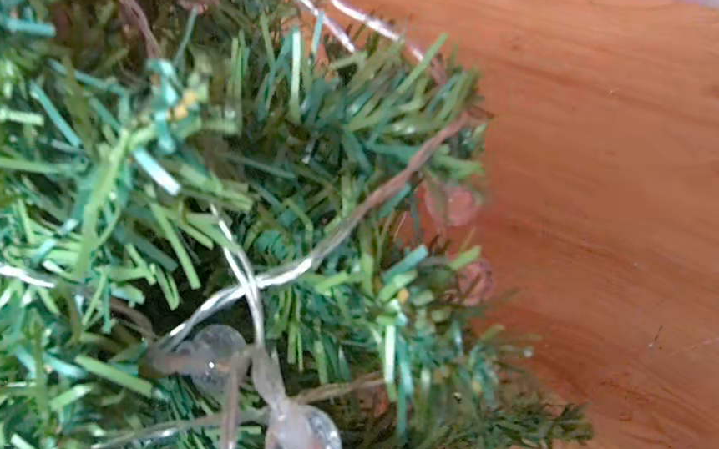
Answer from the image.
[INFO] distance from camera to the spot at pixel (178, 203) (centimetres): 10
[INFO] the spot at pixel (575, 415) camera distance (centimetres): 23
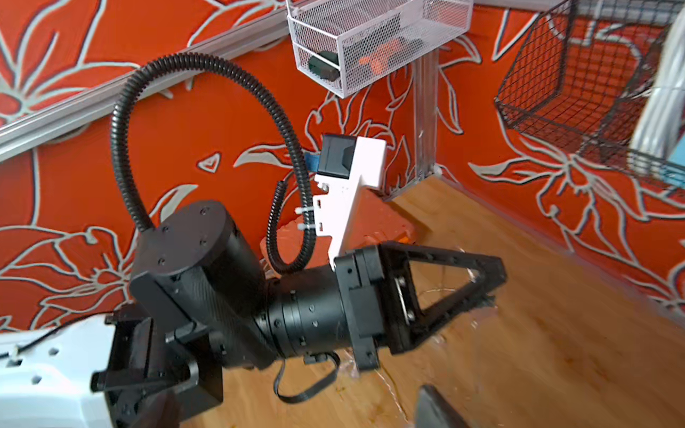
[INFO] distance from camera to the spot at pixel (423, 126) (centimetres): 85
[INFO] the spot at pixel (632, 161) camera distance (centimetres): 41
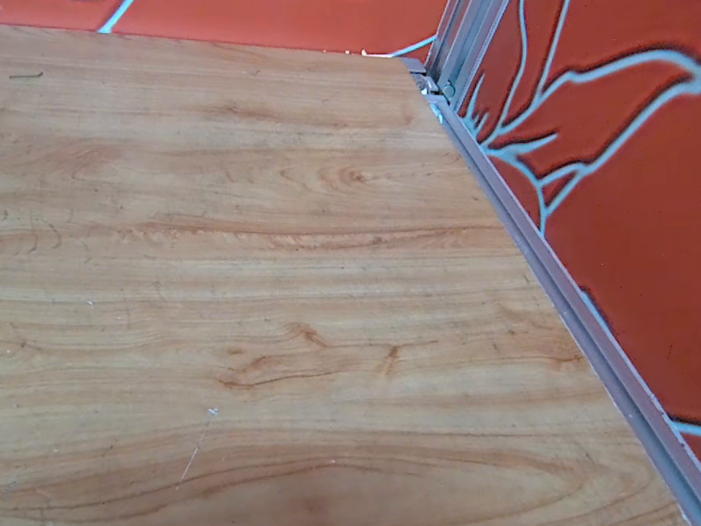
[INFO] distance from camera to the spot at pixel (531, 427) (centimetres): 24
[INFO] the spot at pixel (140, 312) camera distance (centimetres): 21
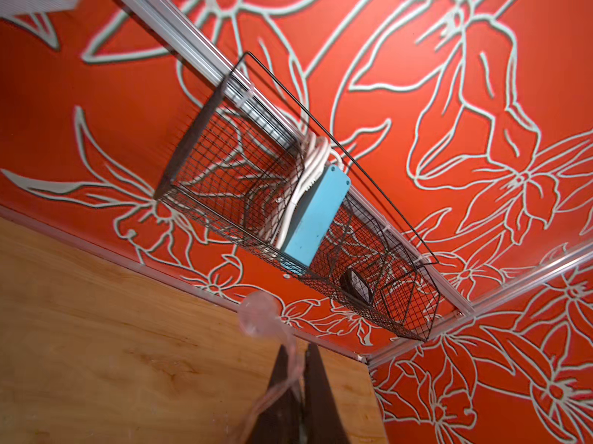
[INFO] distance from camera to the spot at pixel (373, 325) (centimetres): 83
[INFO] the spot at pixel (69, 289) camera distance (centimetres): 41
